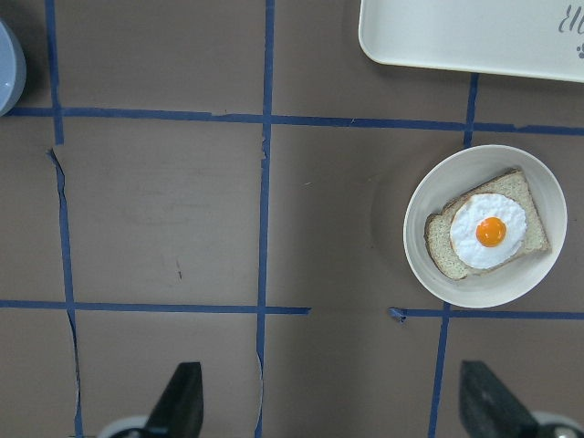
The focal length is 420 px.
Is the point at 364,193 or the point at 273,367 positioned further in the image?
the point at 273,367

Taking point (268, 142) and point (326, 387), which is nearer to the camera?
point (268, 142)

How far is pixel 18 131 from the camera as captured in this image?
486 mm

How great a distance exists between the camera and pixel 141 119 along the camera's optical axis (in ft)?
1.602

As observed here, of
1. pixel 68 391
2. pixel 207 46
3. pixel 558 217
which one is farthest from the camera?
pixel 68 391

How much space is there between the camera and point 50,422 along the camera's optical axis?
0.563 m

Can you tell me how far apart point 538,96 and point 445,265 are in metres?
0.227

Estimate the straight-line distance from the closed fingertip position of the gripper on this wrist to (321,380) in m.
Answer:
0.433

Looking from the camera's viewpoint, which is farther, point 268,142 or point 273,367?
point 273,367

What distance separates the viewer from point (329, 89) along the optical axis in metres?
0.489

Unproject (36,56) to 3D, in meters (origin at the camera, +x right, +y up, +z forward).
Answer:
(-0.288, 0.184, 0.470)

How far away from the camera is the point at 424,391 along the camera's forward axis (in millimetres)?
573

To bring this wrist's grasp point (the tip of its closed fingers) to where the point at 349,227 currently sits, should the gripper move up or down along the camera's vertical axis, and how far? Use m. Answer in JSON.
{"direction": "up", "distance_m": 0.049}

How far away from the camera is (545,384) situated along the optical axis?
578 millimetres

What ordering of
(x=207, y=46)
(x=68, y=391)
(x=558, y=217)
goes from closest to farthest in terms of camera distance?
(x=207, y=46) < (x=558, y=217) < (x=68, y=391)

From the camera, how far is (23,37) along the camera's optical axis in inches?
18.32

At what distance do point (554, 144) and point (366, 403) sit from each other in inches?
16.09

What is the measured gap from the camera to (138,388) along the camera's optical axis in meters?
0.557

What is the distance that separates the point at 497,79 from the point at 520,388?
40.9cm

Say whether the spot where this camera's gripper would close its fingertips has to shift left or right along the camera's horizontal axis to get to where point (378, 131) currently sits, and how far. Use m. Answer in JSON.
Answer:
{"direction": "right", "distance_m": 0.087}

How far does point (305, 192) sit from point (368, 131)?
10.3 cm

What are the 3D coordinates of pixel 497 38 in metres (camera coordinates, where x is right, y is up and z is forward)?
(0.232, 0.208, 0.482)

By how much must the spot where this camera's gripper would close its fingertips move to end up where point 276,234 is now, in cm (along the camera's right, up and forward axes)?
(-3.4, 4.1, 36.1)

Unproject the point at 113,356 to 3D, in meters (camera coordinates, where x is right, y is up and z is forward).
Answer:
(-0.233, -0.175, 0.546)

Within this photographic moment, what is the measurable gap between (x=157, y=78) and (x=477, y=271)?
443 mm

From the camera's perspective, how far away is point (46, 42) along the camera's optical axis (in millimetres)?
467

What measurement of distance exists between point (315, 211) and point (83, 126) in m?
0.287
